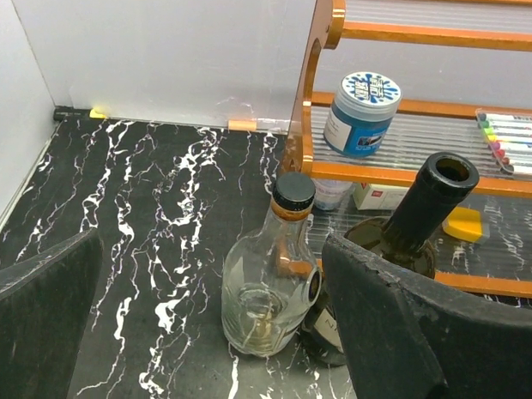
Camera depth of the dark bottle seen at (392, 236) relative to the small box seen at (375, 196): closer.
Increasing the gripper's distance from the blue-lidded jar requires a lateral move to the left.
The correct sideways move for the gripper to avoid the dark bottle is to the left.
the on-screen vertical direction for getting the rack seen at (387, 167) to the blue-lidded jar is up
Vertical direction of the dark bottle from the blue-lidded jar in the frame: down
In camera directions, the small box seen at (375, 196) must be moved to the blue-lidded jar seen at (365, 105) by 0.07 m to the left, 0.09 m up and 0.14 m back.
